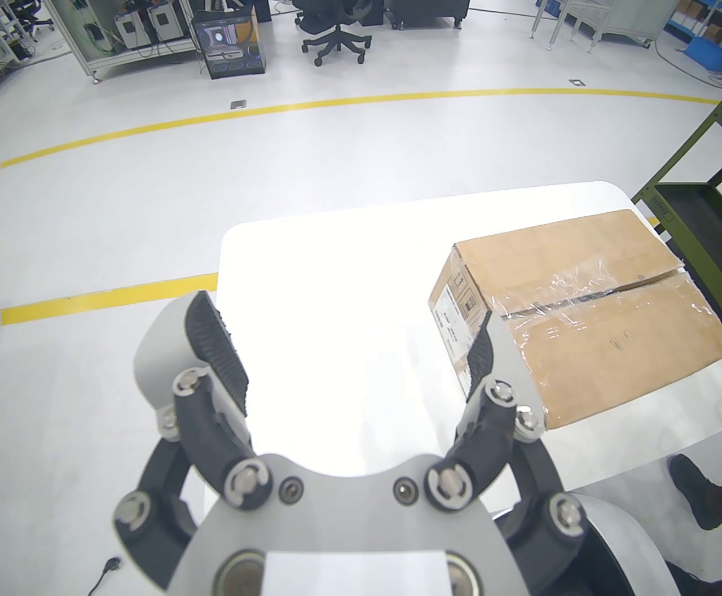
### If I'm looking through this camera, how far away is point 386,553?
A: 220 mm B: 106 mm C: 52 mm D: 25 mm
C

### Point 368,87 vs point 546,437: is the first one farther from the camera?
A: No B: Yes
B

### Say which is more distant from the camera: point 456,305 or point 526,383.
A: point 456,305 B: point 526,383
A

